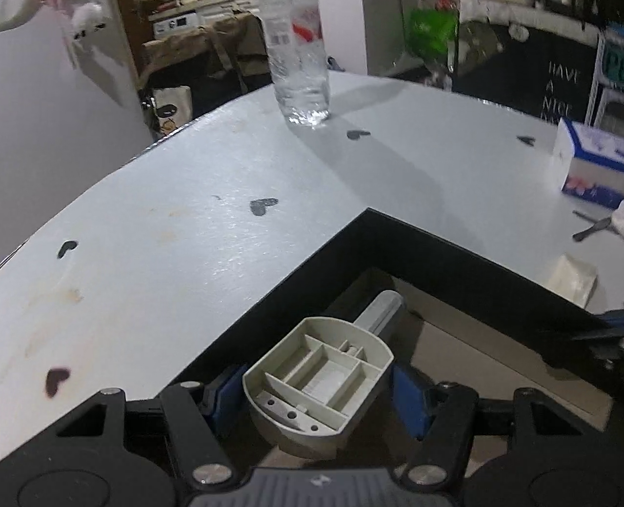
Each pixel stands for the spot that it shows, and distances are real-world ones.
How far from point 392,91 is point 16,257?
56.7cm

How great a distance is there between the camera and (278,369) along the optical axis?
0.445 ft

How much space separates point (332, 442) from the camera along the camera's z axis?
111 millimetres

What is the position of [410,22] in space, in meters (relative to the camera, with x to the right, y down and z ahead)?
(0.493, -1.208, 1.567)

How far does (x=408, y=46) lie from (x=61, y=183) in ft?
5.486

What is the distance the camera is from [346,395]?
5.00 inches

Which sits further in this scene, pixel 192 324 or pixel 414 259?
pixel 192 324

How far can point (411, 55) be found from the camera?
1.622m

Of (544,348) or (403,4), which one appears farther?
(403,4)

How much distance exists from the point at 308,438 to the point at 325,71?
42.3 centimetres

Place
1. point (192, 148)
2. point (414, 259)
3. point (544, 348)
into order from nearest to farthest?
point (544, 348) → point (414, 259) → point (192, 148)

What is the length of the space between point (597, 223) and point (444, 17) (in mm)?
1689

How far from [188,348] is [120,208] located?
0.223 metres

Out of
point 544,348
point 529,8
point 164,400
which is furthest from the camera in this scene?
point 529,8

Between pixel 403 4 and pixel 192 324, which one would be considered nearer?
pixel 192 324

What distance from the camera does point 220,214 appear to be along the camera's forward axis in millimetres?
327

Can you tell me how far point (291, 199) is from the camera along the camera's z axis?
328 mm

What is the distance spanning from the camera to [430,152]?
0.363m

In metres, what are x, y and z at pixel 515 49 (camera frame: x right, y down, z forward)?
(0.791, -0.832, 1.114)

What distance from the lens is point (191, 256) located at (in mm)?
290

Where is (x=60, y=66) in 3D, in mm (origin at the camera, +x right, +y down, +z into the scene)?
(-648, -501, 687)

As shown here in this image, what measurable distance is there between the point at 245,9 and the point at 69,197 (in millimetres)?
1570

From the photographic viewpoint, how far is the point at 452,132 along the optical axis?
394mm
